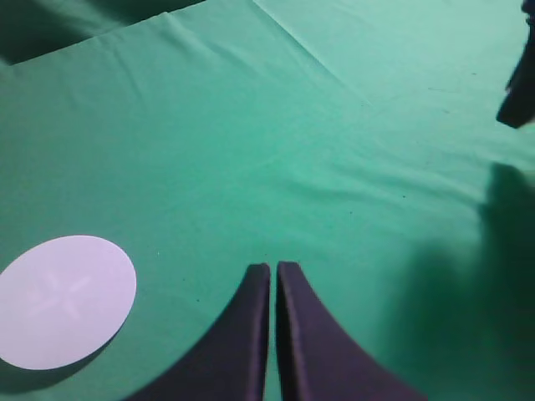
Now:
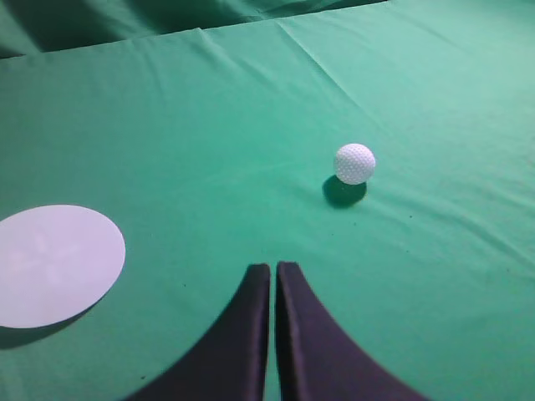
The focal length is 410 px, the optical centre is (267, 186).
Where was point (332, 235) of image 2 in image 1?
[330, 227]
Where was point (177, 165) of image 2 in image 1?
[169, 175]
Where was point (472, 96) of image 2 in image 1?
[453, 52]
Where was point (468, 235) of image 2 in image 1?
[461, 208]
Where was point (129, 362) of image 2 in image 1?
hidden
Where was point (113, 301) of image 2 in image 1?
[133, 326]
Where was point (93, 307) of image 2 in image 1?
[115, 335]
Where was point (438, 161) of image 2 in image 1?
[425, 132]
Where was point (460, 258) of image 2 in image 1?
[454, 233]
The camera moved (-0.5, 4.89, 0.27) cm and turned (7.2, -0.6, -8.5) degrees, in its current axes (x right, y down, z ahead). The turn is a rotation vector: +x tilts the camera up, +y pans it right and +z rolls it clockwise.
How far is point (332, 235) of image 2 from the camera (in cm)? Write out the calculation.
Match in image 1: (330, 227)
Lens distortion: small
With the camera's turn undone = (330, 227) rotated by (-7.2, 0.6, 8.5) degrees = (325, 289)
Shift in y = 289 - 235 = 54 px
Pixels from centre = 289 - 186 = 103 px
Depth = (focal length · move down - pixels from centre · move ahead) / shift = (410 · 4.89 - 103 · 0.27) / 54 = (2004.9 - 27.81) / 54 = 1977.09 / 54 = 36.6 cm
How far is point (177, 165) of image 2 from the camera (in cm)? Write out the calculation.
Match in image 1: (169, 175)
Lens distortion: small
With the camera's turn undone = (169, 175) rotated by (-7.2, 0.6, 8.5) degrees = (172, 212)
Shift in y = 212 - 165 = 47 px
Pixels from centre = 212 - 186 = 26 px
Depth = (focal length · move down - pixels from centre · move ahead) / shift = (410 · 4.89 - 26 · 0.27) / 47 = (2004.9 - 7.02) / 47 = 1997.88 / 47 = 42.5 cm
